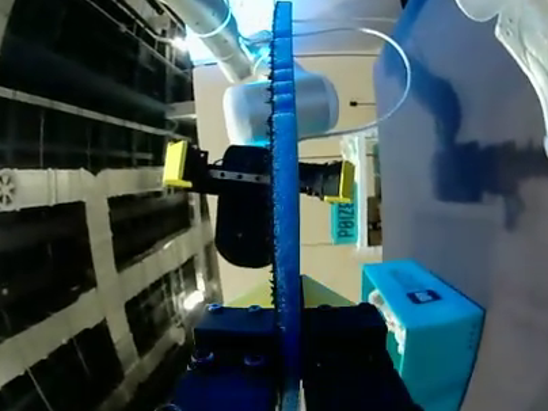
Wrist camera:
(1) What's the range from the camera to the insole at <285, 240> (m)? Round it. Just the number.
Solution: 0.08
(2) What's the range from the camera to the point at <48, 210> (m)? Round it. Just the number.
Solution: 3.26
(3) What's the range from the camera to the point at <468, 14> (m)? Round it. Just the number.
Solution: 0.13
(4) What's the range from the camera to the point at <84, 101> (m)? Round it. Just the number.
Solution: 3.78
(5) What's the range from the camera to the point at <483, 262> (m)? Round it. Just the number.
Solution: 0.35
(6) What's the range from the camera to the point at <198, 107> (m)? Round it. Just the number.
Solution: 2.15
